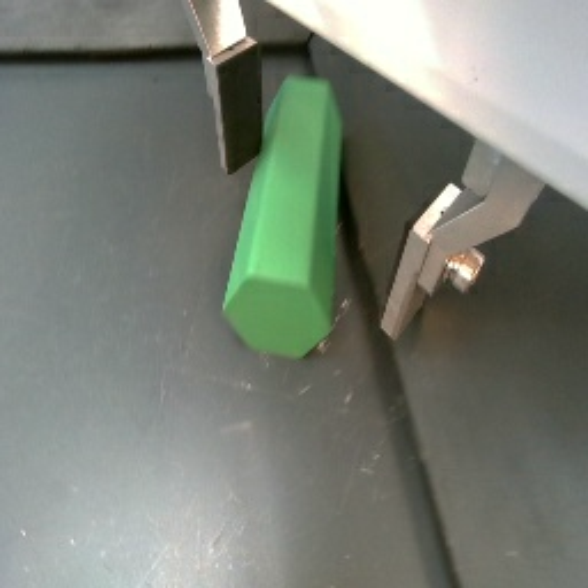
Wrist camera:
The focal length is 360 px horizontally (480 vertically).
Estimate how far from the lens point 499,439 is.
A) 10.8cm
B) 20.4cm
A

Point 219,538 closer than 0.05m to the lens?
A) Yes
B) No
B

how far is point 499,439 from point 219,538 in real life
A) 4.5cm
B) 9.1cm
B

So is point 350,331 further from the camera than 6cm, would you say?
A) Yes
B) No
A

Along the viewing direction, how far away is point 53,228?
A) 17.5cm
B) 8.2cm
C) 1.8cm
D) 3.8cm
A

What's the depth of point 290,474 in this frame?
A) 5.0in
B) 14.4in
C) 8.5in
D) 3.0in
A

